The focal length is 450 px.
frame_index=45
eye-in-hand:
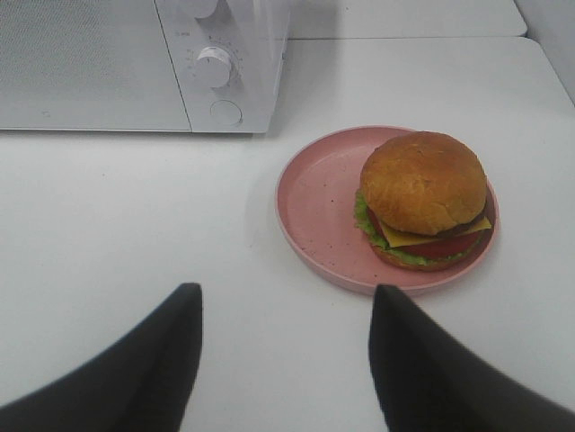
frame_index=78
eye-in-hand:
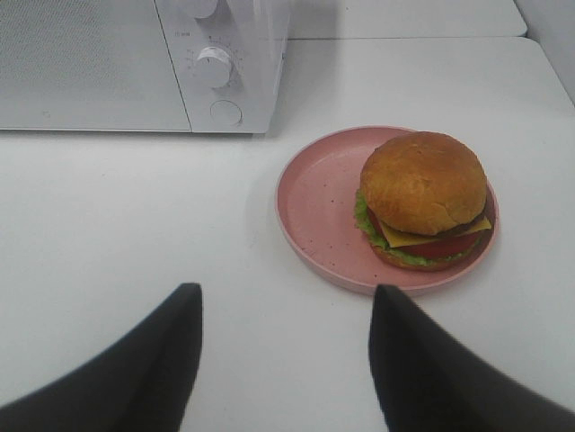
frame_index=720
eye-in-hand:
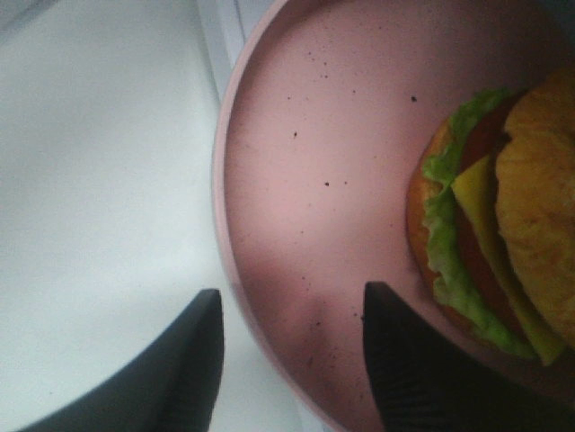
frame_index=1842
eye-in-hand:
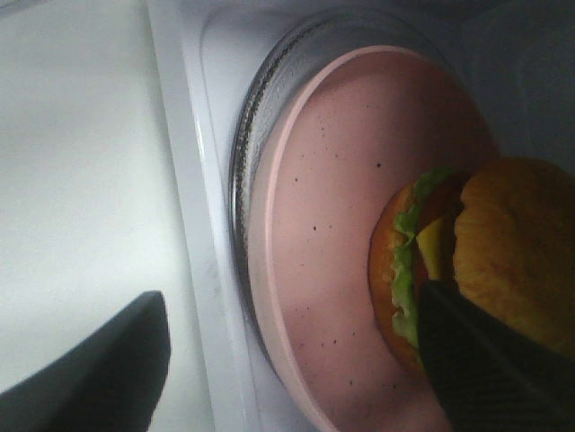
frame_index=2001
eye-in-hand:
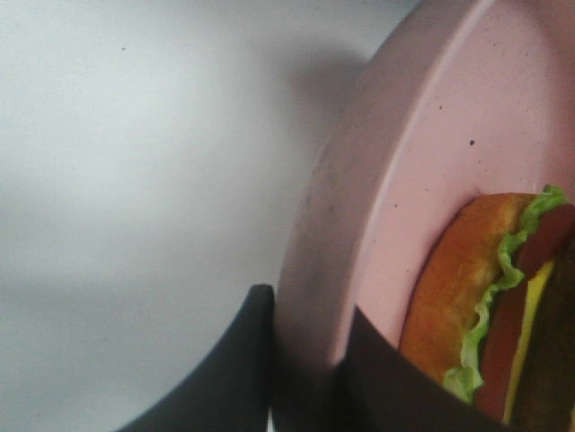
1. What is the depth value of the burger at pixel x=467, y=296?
About 5.5 inches.
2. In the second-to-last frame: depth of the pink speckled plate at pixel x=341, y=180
About 9.2 inches.
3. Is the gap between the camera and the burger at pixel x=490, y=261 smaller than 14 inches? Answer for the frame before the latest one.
Yep.
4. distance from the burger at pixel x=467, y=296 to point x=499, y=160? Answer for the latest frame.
About 2.0 inches.
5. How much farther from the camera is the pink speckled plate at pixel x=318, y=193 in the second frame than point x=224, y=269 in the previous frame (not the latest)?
10.5 inches.
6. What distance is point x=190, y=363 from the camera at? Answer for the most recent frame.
About 8.3 inches.
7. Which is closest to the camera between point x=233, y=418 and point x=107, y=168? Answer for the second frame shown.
Point x=233, y=418.
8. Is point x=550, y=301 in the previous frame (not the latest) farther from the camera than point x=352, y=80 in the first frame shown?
Nope.
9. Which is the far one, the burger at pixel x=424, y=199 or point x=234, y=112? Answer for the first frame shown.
Point x=234, y=112.
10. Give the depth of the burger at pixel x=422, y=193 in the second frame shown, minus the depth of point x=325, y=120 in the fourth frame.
4.2 inches.
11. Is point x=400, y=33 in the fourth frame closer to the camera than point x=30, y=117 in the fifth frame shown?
Nope.
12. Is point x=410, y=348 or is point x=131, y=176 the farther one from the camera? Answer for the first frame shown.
Point x=131, y=176.
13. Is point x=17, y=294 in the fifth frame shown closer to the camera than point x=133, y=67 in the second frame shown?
Yep.
